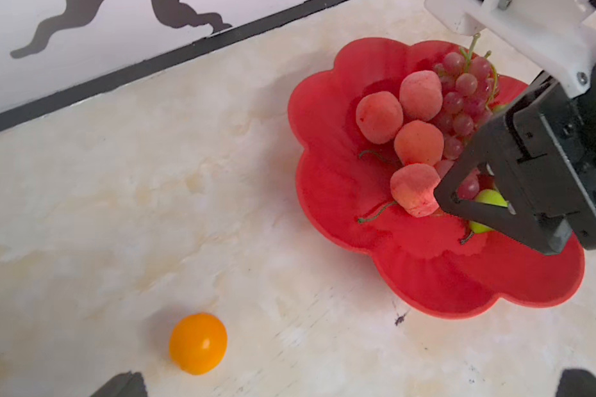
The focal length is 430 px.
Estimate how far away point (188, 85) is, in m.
0.39
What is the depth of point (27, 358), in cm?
25.0
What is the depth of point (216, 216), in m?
0.33
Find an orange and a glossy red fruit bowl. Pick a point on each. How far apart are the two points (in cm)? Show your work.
Orange: at (197, 338), depth ≈ 24.8 cm
Glossy red fruit bowl: at (450, 279), depth ≈ 30.9 cm
Offset across the image ≈ 16.1 cm
Depth offset = 30.9 - 24.8 = 6.1 cm
Distance = sqrt(offset across the image^2 + depth offset^2) = sqrt(16.1^2 + 6.1^2) = 17.2 cm
